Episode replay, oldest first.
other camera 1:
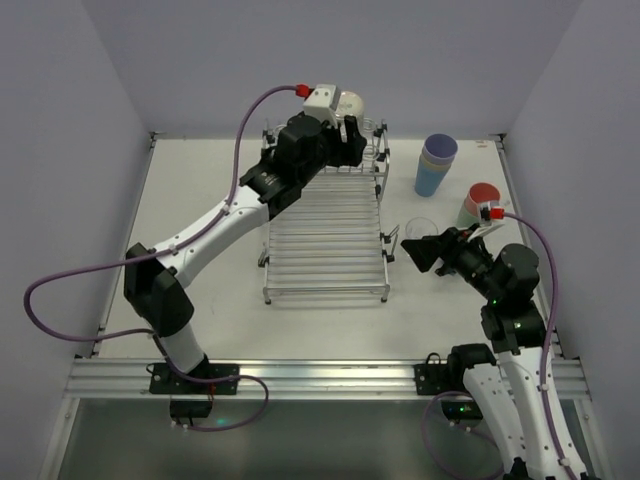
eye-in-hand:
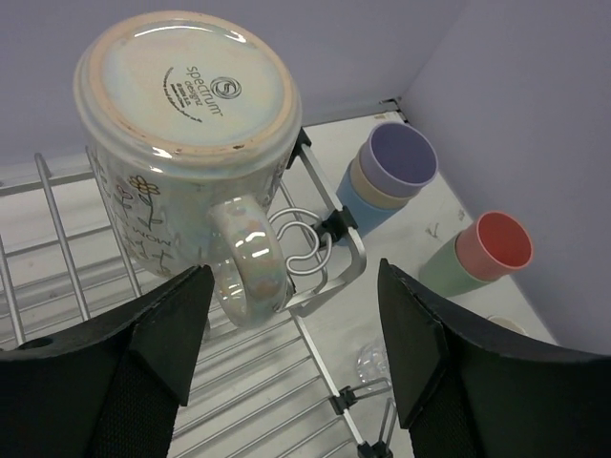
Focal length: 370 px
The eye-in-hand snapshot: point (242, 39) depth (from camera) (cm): 16.1
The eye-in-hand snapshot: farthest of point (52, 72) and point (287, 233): point (287, 233)
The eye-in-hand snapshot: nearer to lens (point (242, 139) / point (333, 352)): point (242, 139)
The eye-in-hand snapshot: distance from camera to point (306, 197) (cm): 58.1
